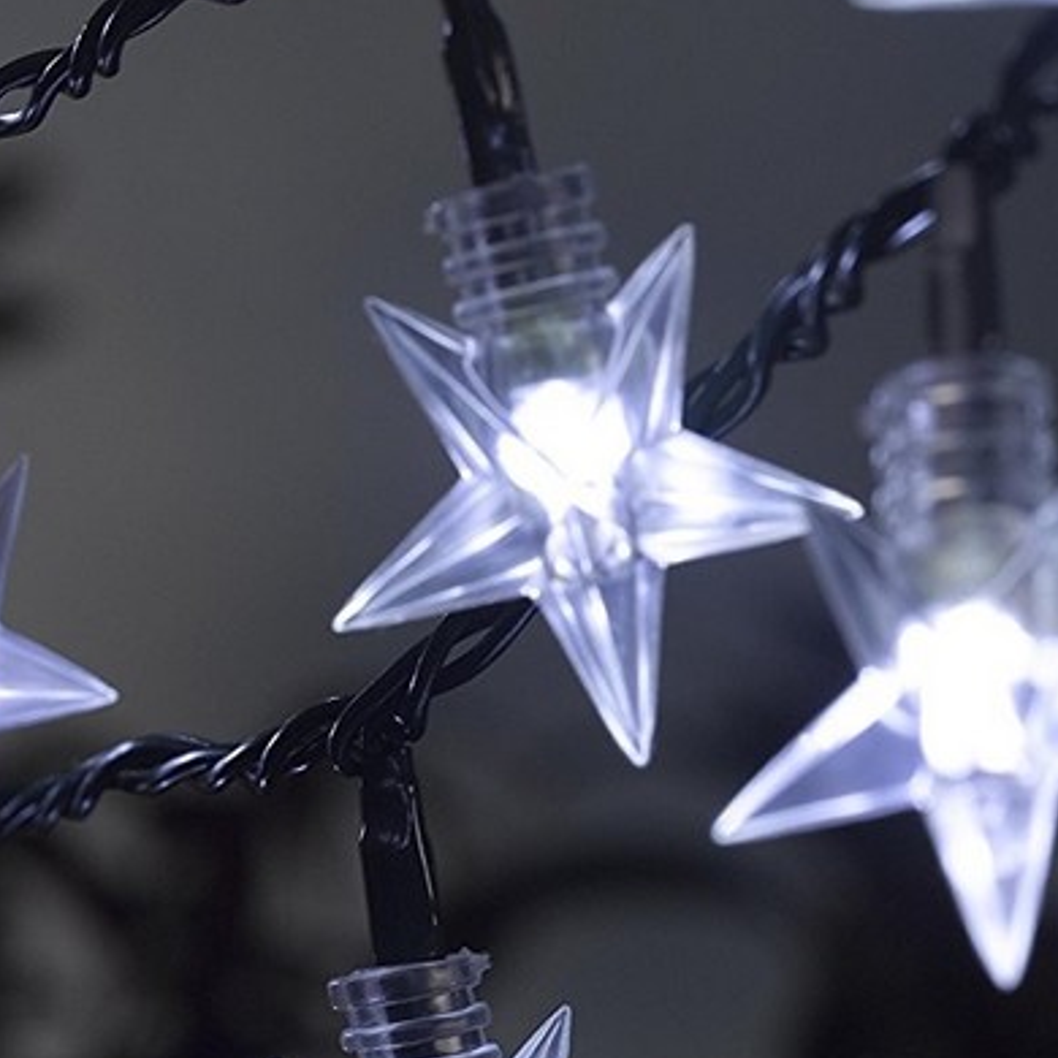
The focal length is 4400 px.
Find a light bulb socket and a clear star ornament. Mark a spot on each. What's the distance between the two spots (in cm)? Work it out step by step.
Light bulb socket: at (961, 462), depth ≈ 35.4 cm
Clear star ornament: at (568, 446), depth ≈ 37.2 cm
Difference across the image ≈ 3.0 cm
Depth difference = 37.2 − 35.4 = 1.8 cm
Straight-line distance = √(difference across the image² + depth difference²) = √(3.0² + 1.8²) = 3.5 cm
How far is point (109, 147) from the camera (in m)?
0.508
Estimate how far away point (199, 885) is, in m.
0.513
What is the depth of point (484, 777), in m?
0.489
